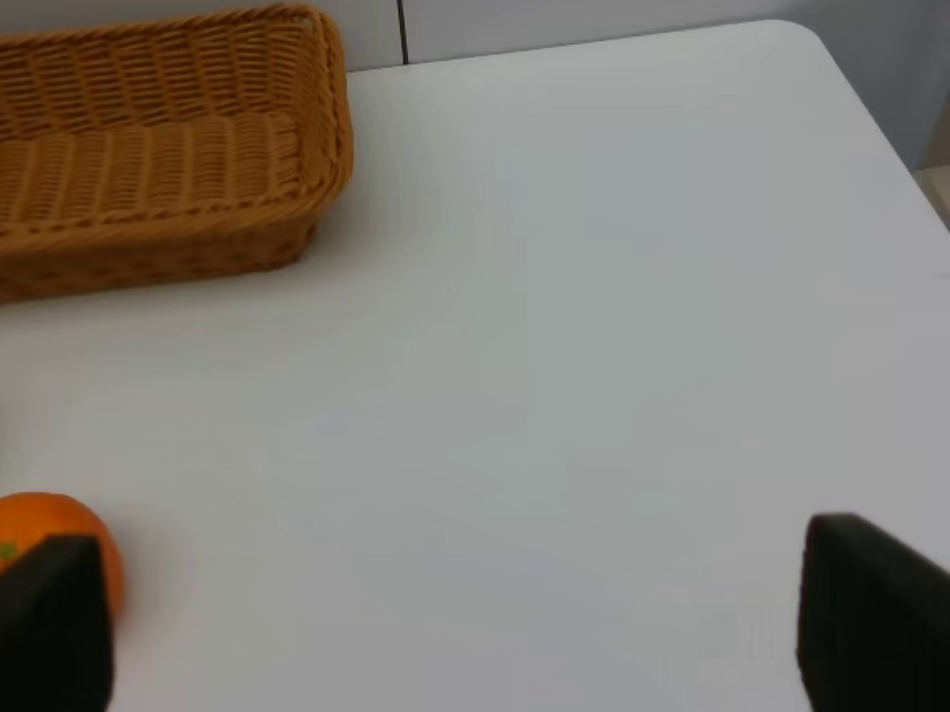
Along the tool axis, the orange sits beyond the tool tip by 221 millimetres.
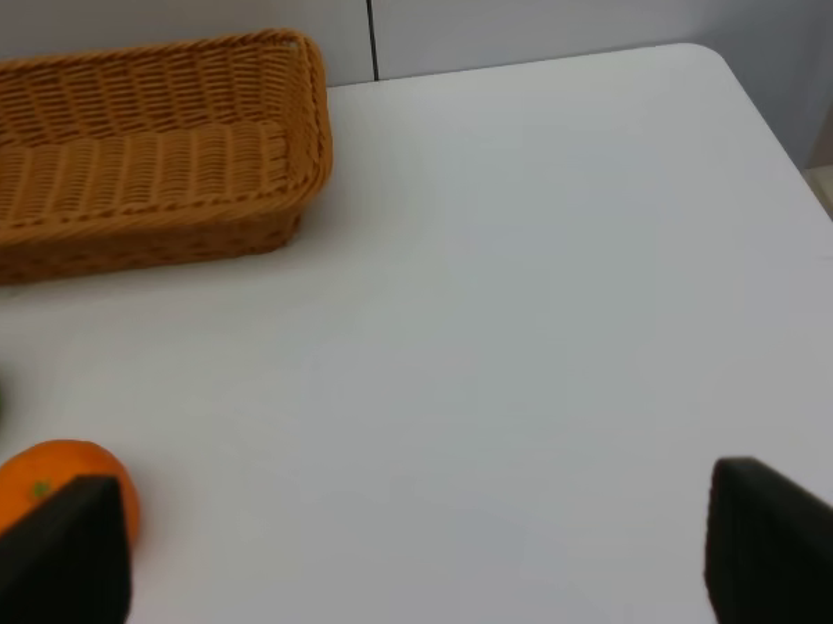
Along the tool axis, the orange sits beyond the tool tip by 221 millimetres.
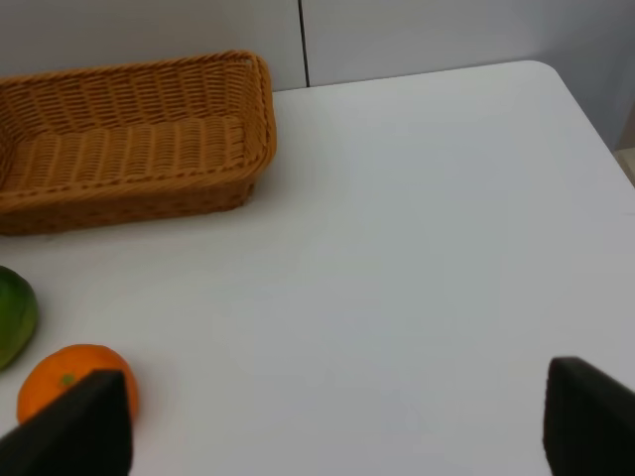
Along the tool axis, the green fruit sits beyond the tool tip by 288 millimetres.
